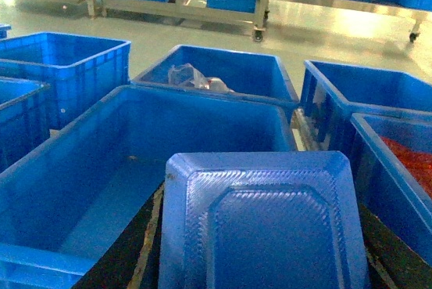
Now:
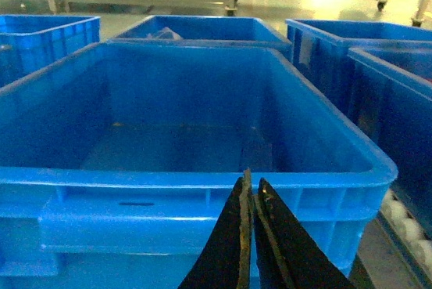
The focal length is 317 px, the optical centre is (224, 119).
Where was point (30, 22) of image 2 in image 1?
[68, 39]
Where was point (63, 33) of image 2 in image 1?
[95, 61]
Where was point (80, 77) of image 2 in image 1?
[104, 122]
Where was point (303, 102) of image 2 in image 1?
hidden
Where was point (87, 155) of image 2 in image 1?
[101, 189]
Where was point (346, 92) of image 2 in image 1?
[347, 152]
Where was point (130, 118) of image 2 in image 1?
[144, 153]
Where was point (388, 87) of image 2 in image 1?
[378, 168]
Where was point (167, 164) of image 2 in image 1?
hidden
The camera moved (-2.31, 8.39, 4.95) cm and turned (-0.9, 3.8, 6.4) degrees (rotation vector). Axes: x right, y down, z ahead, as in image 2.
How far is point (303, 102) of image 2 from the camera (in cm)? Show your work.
Match in image 1: hidden, so can't triangulate
Depth ≈ 34.9 cm
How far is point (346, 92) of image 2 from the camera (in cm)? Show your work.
Match in image 1: (347, 152)
Lens distortion: small
Corrected for the turn = (347, 152) rotated by (0.9, -3.8, -6.4) degrees = (326, 134)
Disparity in y = 134 - 92 = 42 px
Pixels from centre = 134 - 119 = 15 px
Depth = (focal length · move down - pixels from centre · move ahead) / disparity = (317 · 8.39 - 15 · 4.95) / 42 = (2659.63 - 74.25) / 42 = 2585.38 / 42 = 61.6 cm
